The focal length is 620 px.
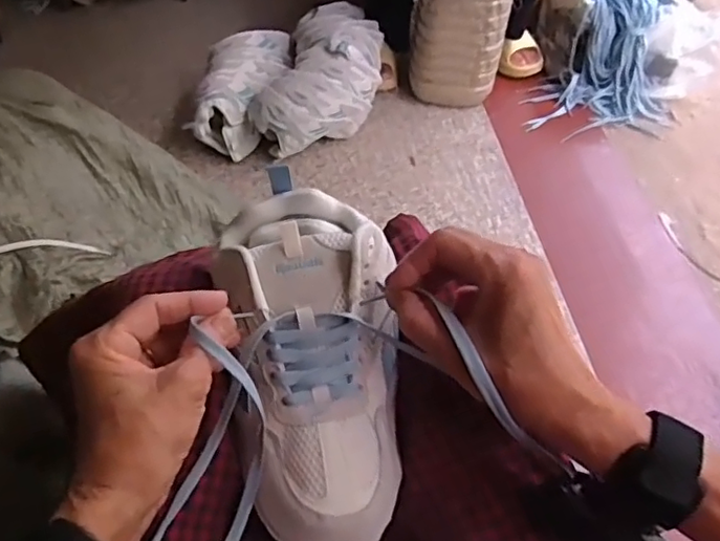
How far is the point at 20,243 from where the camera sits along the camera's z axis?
66.7cm

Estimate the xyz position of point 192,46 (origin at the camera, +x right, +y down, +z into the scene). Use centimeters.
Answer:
(-42.3, -56.5, 149.6)

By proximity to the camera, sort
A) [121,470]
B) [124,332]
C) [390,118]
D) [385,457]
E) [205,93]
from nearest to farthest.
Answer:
[121,470], [124,332], [385,457], [205,93], [390,118]

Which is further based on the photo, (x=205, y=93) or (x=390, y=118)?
(x=390, y=118)

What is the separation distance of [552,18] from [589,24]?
0.370 feet

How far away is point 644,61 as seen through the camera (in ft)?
4.298

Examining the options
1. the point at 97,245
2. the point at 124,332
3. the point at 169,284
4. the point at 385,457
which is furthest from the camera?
the point at 97,245

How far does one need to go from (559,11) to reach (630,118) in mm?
283

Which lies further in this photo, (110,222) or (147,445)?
(110,222)

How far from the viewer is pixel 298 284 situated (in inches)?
15.63

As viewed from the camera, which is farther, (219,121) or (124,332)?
(219,121)

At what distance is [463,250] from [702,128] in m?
1.256

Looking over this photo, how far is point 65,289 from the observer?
0.667 metres

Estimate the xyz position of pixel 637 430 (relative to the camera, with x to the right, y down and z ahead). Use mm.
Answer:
(138, 80, 334)

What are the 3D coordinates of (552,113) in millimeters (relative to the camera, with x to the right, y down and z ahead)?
(395, -327, 1324)

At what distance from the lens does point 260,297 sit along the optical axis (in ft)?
1.268

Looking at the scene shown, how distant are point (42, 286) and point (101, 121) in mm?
351

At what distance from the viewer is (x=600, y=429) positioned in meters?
0.335

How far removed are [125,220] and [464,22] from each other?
0.760 m

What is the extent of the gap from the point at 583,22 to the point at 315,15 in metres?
0.554

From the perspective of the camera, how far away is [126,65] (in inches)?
56.06

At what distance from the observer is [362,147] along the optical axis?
4.069 ft

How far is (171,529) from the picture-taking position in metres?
0.358
